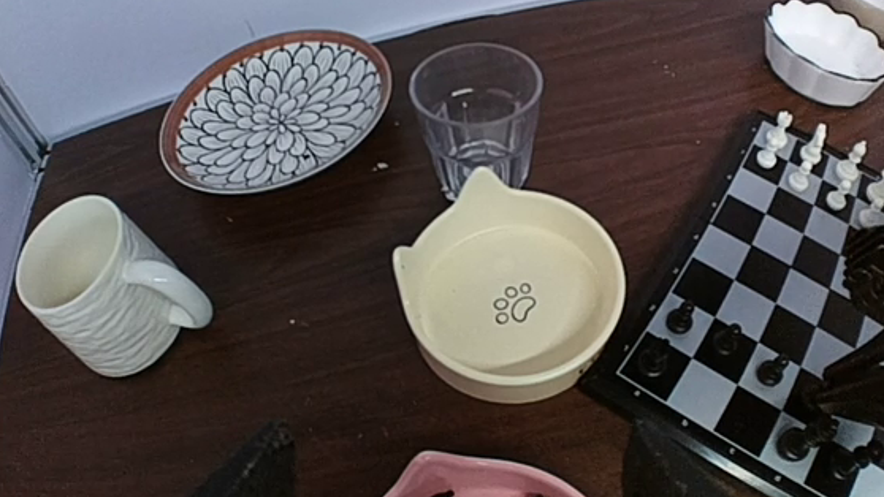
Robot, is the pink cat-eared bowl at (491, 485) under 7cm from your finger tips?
nope

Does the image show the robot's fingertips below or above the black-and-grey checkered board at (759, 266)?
below

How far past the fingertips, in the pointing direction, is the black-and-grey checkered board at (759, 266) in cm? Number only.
19.2

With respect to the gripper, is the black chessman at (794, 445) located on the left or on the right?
right

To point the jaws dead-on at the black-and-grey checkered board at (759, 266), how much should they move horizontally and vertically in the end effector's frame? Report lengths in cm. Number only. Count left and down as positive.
-19.4, 9.3

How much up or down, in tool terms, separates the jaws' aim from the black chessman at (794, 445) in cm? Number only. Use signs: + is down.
13.5

